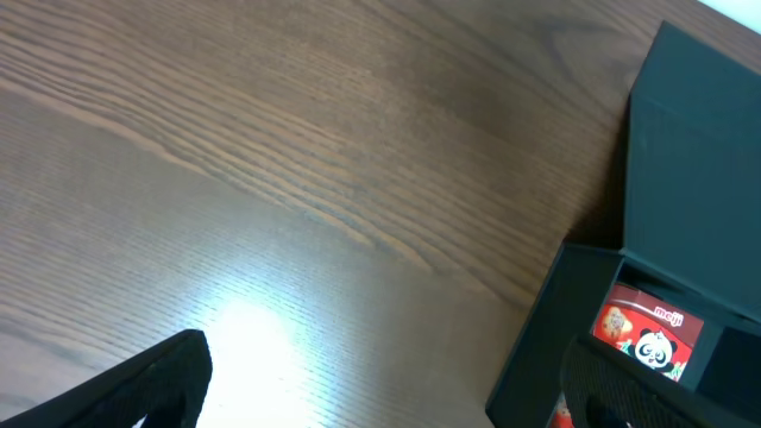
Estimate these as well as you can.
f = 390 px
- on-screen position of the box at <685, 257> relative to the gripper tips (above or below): above
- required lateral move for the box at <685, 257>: right
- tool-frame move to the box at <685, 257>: 24.5 cm to the right, 9.5 cm down, 19.3 cm forward
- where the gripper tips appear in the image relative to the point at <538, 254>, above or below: below
